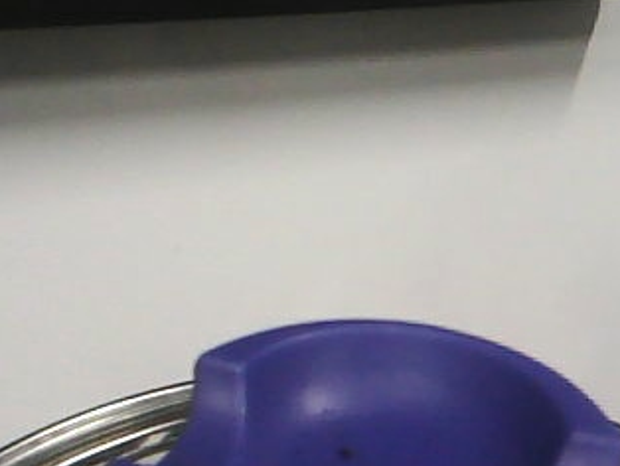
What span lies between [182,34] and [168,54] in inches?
0.45

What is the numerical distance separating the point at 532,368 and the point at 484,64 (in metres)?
0.430

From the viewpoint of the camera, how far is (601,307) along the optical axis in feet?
2.013

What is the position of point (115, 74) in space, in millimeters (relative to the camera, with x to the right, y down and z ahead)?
(-89, -73, 462)

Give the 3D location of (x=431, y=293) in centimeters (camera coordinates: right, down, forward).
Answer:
(7.1, 3.5, 56.1)

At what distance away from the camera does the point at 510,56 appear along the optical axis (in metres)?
0.546

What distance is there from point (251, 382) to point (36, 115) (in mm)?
349

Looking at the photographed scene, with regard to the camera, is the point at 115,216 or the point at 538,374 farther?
the point at 115,216

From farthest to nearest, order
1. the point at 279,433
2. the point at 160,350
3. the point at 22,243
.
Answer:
1. the point at 160,350
2. the point at 22,243
3. the point at 279,433

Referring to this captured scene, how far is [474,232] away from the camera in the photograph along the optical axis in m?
0.563

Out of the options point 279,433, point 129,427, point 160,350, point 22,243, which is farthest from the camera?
point 160,350

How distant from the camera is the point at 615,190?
596 mm

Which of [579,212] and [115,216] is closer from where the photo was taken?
[115,216]

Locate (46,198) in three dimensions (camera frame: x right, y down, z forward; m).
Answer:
(-0.121, -0.015, 0.462)

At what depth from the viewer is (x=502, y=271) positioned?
22.71 inches

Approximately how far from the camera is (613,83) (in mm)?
578

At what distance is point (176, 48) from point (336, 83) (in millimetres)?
86

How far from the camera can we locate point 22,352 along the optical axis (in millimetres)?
475

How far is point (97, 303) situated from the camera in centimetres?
48.4

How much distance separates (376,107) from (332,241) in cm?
7.5

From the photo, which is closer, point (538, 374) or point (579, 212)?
point (538, 374)

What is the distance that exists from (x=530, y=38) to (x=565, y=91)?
0.041m

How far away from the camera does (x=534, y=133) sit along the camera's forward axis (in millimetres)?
564
